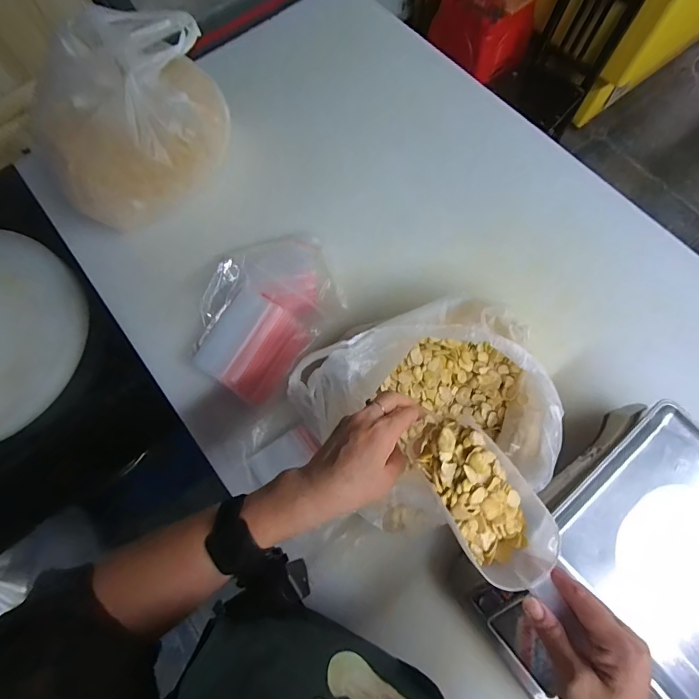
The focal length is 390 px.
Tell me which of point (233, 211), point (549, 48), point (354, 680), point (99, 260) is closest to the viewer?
point (354, 680)

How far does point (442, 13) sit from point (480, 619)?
1.893 m

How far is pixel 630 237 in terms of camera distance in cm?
66.7

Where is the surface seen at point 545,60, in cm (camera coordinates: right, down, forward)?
(73.8, -109.2, 146.6)

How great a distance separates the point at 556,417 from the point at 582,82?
1.573 m

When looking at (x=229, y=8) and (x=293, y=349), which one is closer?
(x=293, y=349)

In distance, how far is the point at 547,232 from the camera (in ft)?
2.238

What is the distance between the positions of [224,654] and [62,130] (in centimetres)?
68.9

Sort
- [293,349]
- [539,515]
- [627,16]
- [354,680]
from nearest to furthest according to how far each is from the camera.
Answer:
[354,680] → [539,515] → [293,349] → [627,16]

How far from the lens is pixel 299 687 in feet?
0.819

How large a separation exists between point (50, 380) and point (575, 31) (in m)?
1.882

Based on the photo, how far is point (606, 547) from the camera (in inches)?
16.88

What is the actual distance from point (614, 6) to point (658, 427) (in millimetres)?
1520

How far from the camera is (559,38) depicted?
139.9cm

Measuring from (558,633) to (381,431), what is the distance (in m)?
0.204

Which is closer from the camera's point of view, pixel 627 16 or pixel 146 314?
pixel 146 314

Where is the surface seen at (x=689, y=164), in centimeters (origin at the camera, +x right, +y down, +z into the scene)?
(142.4, -77.5, 162.8)

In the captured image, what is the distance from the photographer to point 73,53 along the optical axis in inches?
21.96

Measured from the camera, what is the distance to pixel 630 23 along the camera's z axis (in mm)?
1250

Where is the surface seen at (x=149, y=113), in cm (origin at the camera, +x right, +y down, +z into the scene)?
(-27.0, -31.8, 52.3)

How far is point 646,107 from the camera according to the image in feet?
5.816

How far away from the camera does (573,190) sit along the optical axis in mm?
672

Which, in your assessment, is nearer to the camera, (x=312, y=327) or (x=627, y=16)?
(x=312, y=327)
